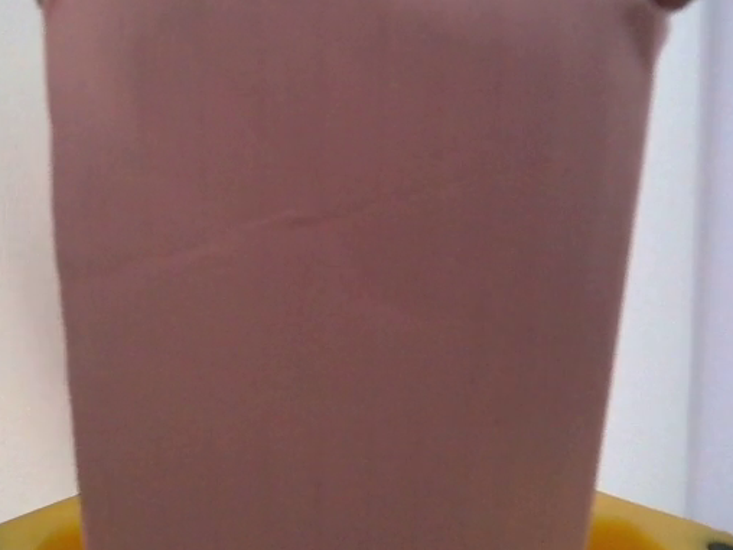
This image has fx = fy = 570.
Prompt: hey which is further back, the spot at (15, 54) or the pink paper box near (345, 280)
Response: the spot at (15, 54)

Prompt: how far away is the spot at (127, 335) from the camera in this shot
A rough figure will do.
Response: around 5 centimetres

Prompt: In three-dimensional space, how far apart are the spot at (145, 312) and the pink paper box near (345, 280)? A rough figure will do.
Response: around 2 centimetres

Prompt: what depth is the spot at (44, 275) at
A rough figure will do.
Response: around 14 centimetres

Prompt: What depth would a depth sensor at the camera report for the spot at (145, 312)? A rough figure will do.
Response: around 5 centimetres

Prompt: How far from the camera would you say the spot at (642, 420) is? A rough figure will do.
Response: around 47 centimetres

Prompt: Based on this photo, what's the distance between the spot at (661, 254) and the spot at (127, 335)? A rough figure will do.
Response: around 45 centimetres

